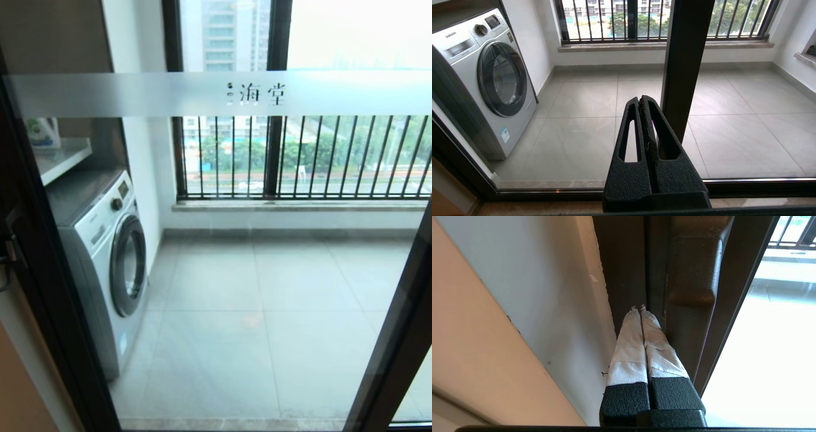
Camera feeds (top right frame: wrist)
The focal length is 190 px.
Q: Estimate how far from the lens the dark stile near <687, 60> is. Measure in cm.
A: 53.9 cm.
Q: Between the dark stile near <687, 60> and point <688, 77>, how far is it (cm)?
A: 5.7 cm.
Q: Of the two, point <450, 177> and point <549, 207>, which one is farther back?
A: Point <549, 207>.
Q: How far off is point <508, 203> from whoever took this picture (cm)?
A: 111.4 cm.
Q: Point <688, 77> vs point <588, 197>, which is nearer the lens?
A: Point <688, 77>.
